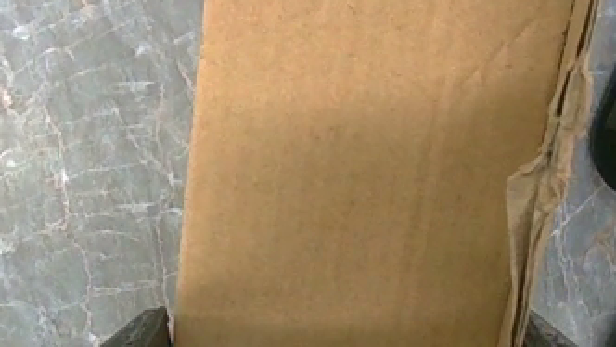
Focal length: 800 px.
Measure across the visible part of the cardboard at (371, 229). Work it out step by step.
True size ≈ 6.1 cm
Opposite edges: (186, 210), (540, 247)
Apparent size = √((540 − 186)² + (247 − 210)²) = 356 px
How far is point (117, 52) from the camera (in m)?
0.296
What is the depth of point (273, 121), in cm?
13.3
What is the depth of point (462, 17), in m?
0.129
